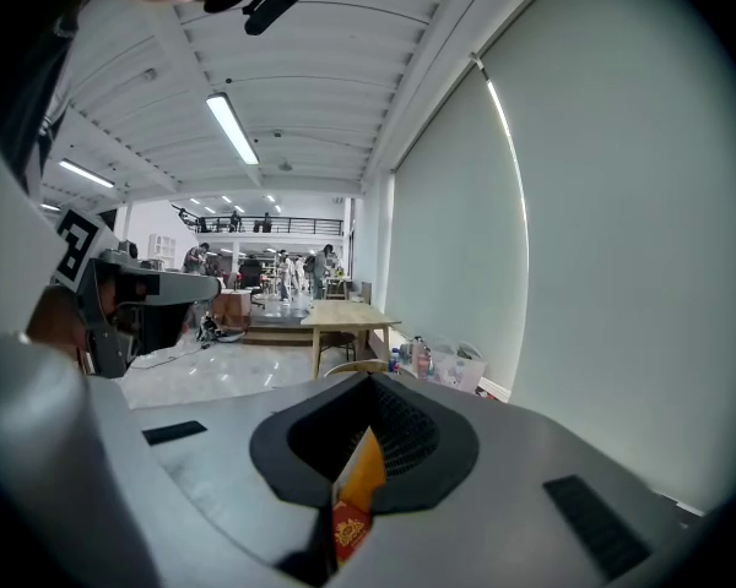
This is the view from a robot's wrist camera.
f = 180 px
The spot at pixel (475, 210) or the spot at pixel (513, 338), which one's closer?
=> the spot at pixel (513, 338)
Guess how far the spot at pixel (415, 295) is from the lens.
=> 1.73 meters
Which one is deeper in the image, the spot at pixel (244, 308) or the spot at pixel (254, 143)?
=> the spot at pixel (244, 308)
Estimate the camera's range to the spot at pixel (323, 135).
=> 1.84 meters
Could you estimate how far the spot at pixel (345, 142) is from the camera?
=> 2.01 meters
